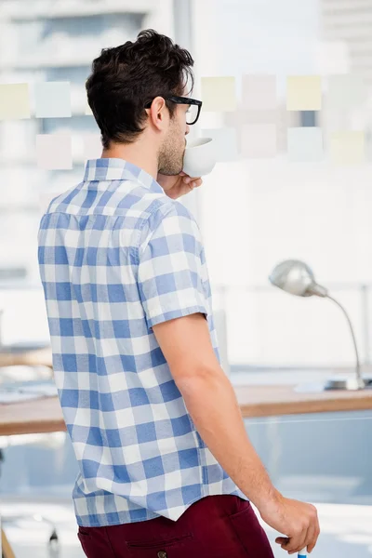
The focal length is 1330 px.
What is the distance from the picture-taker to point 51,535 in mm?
4652

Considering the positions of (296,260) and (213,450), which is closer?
(213,450)

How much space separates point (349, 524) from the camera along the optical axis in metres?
5.22

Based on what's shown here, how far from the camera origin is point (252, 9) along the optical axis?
246 inches

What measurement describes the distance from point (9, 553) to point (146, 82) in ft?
7.36

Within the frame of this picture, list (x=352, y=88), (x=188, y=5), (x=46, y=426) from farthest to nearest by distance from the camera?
(x=188, y=5) → (x=352, y=88) → (x=46, y=426)

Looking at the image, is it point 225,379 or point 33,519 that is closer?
point 225,379

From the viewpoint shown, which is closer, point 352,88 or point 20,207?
point 352,88

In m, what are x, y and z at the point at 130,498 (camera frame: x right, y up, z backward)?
(-0.07, -0.28, -1.72)

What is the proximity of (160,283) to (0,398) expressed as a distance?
2210mm

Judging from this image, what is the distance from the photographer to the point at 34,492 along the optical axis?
6.18m

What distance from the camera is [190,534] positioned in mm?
1736

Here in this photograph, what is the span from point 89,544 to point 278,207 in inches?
194

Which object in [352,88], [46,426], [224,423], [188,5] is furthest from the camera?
[188,5]

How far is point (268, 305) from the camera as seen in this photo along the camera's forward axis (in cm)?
698

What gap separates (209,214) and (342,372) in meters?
2.43

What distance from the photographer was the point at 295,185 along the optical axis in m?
6.63

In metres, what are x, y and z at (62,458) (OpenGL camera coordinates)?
(-0.59, -0.86, -6.33)

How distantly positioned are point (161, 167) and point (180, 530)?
52 centimetres

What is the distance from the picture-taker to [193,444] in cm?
175

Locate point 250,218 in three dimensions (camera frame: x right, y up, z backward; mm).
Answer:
(324, 305, -6660)

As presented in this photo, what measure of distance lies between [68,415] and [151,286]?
276 mm

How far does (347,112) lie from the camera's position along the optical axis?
21.0 ft
